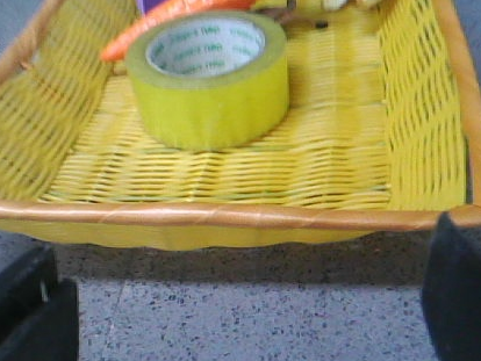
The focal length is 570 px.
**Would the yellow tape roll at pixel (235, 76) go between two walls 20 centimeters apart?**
Yes.

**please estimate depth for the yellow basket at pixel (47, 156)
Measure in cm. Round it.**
37 centimeters.

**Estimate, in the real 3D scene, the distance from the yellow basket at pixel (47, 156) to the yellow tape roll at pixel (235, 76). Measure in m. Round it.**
0.13 meters.

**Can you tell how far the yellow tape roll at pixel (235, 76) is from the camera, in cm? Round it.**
36 centimeters.

